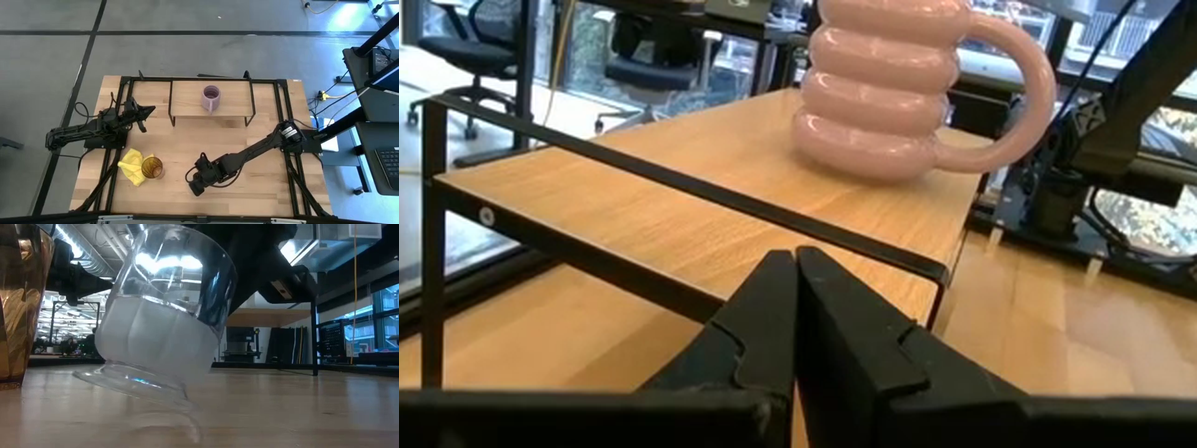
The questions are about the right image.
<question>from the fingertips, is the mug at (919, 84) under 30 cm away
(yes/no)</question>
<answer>Yes.</answer>
